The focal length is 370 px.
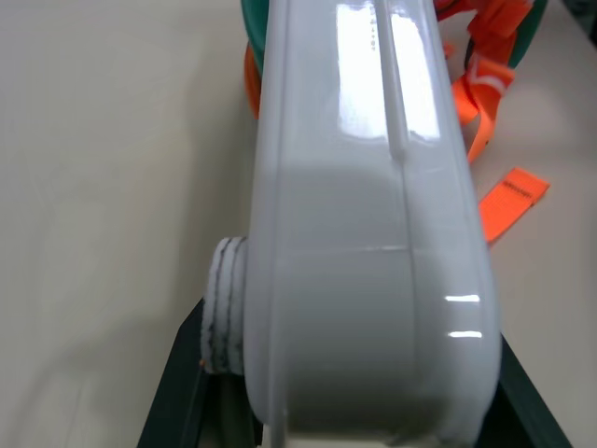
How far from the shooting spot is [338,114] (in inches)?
2.69

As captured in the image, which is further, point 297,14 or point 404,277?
point 297,14

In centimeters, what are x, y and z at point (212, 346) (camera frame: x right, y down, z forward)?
(-1.4, 2.0, 6.2)

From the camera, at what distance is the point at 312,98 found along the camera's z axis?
7.0 centimetres

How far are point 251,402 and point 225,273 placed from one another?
2.2cm

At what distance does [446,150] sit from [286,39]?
1.58 inches

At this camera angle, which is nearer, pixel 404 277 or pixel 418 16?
pixel 404 277

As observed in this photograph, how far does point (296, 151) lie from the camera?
65 mm

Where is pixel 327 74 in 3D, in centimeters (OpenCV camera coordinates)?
(0.6, -3.0, 7.3)

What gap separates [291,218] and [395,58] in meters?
0.040

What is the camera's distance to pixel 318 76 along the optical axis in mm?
73

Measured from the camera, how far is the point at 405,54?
0.241 ft

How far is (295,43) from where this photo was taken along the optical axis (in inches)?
3.00

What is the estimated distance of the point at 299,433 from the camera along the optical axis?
2.48 inches

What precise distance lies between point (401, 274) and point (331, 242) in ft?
0.039

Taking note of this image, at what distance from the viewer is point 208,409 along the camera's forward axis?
6.1 cm

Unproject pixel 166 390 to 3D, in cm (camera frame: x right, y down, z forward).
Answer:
(-2.2, 2.8, 6.1)

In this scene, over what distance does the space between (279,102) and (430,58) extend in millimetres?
32

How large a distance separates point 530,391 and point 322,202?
4.8cm

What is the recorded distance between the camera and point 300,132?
0.067 m
